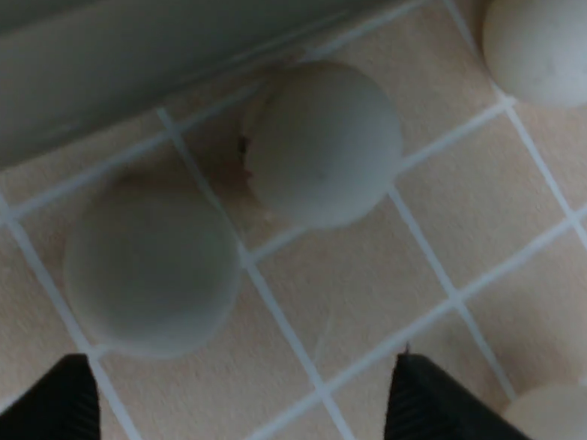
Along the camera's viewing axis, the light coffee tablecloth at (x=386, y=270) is 19.5cm out.
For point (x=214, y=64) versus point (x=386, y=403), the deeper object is point (x=386, y=403).
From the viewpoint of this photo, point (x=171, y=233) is 14.0cm away.
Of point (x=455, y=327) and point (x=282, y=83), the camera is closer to point (x=282, y=83).
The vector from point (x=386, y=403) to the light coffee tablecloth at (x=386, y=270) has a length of 3.7cm.
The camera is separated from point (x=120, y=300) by 13.7cm.
